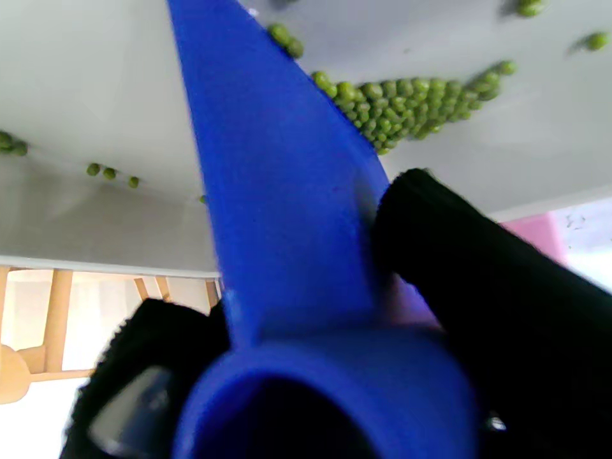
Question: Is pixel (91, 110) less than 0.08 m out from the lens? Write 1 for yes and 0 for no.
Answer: 0

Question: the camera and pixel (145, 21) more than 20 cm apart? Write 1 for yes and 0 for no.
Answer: 0

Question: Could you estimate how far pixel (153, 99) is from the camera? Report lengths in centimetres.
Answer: It's about 10.7 cm away.

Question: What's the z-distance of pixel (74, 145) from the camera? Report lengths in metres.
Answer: 0.122 m.

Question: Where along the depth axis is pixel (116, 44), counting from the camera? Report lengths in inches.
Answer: It's roughly 3.4 in from the lens.

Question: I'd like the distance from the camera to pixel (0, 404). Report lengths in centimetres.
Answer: I'd estimate 25.9 cm.

